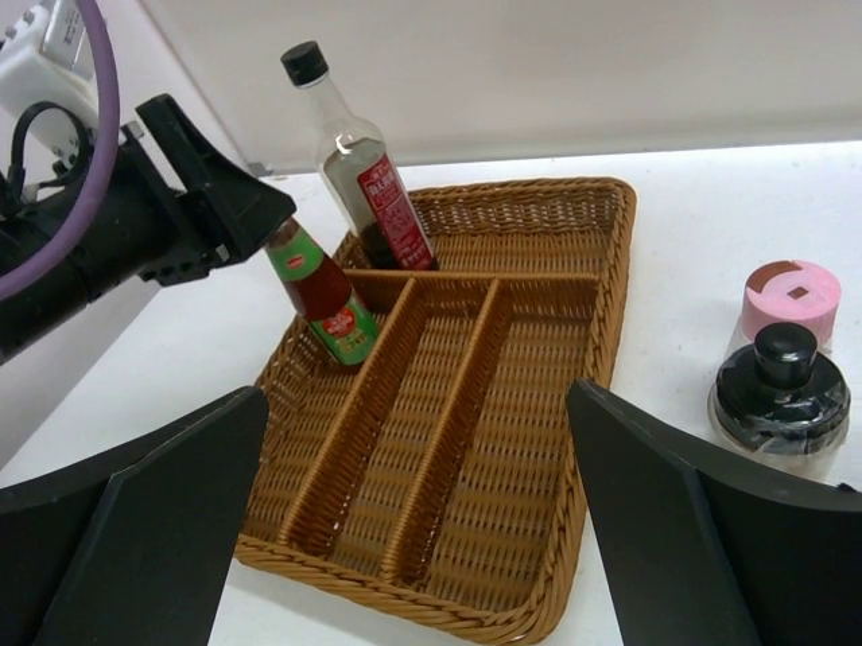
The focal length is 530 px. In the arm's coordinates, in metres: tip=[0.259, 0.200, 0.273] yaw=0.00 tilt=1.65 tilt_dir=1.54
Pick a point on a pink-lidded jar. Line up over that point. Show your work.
Pink-lidded jar: at (798, 292)
Spot straight below the gripper: (547, 602)
Offset right in the image: about 0.172 m
Offset up in the image: about 0.128 m
Image right, in the arm's axes = (cos(yaw), sin(yaw)) = (cos(0.00), sin(0.00)) = (1.000, 0.000)
Image up, in the arm's axes = (-sin(yaw), cos(yaw)) = (0.000, 1.000)
Move = offset right * image right + offset up * image up = 0.172 * (1.000, 0.000) + 0.128 * (0.000, 1.000) = (0.172, 0.128) m
Goal = tip + move = (0.259, 0.200) + (0.172, 0.128) = (0.431, 0.328) m
Distance to move = sqrt(0.172^2 + 0.128^2) = 0.214 m
Lined up to begin with (within 0.02 m)? 0.214 >= 0.02, so no
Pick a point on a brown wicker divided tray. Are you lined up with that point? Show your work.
Brown wicker divided tray: at (418, 491)
Spot straight below the gripper: (547, 602)
Offset right in the image: about -0.075 m
Offset up in the image: about 0.080 m
Image right, in the arm's axes = (cos(yaw), sin(yaw)) = (cos(0.00), sin(0.00)) = (1.000, 0.000)
Image up, in the arm's axes = (-sin(yaw), cos(yaw)) = (0.000, 1.000)
Move = offset right * image right + offset up * image up = -0.075 * (1.000, 0.000) + 0.080 * (0.000, 1.000) = (-0.075, 0.080) m
Goal = tip + move = (0.259, 0.200) + (-0.075, 0.080) = (0.184, 0.280) m
Distance to move = sqrt((-0.075)^2 + 0.080^2) = 0.110 m
Lined up (within 0.02 m)? 0.110 >= 0.02, so no
